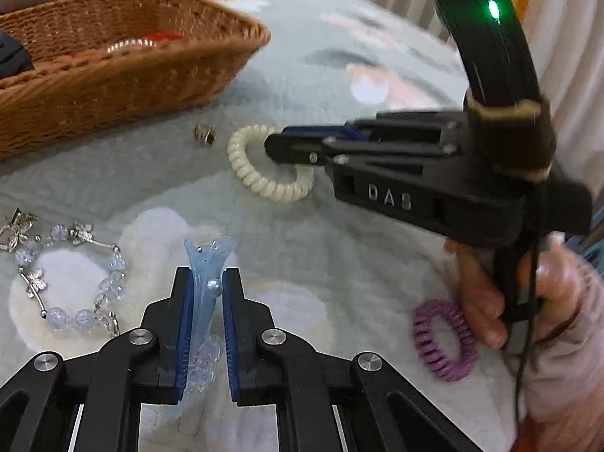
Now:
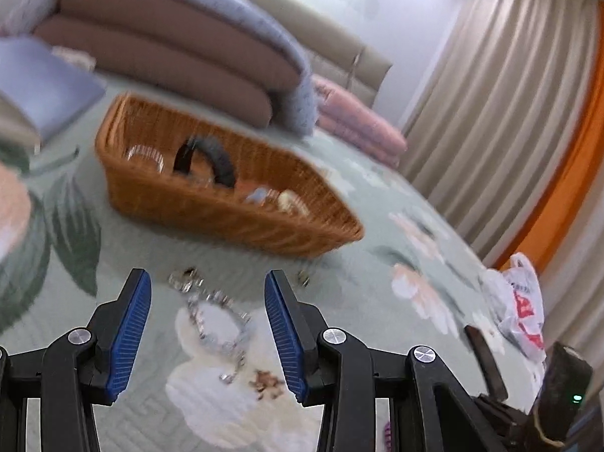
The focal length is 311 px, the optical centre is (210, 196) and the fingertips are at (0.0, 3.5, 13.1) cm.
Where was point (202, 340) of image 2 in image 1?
[45, 320]
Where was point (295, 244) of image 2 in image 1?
[172, 91]
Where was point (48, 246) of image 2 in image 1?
out of view
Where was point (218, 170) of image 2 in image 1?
out of view
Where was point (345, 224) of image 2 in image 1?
[240, 33]
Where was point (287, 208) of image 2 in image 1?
[131, 50]
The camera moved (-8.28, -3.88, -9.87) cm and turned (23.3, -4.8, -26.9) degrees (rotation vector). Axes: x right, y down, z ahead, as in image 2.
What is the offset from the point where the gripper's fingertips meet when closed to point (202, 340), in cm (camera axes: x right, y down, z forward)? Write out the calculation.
Match in image 1: (45, 320)
Lens distortion: too large to triangulate
Depth ≈ 19.6 cm
Right of the camera ≈ -0.6 cm
Down from the camera ≈ 9.9 cm
From the fingertips = (right, down, depth) − fingertips = (-0.6, 9.9, 19.6) − (0.0, 3.5, 13.1) = (-0.6, 6.4, 6.5) cm
Between the fingers? no
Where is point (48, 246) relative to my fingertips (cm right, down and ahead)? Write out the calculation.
Match in image 1: out of view, so can't triangulate
Depth ≈ 20.2 cm
Right of the camera ≈ -11.8 cm
Down from the camera ≈ 3.6 cm
From the fingertips = (right, down, depth) − fingertips = (-11.8, 3.6, 20.2) − (0.0, 3.5, 13.1) = (-11.8, 0.1, 7.1) cm
Between the fingers? no
